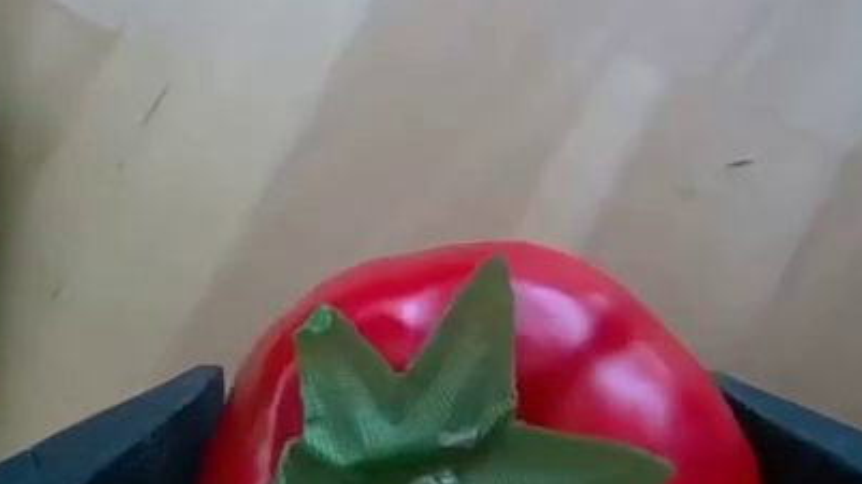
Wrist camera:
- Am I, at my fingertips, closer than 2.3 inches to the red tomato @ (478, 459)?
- Yep.
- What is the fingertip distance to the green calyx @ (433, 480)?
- 4.0 centimeters from the fingertips.
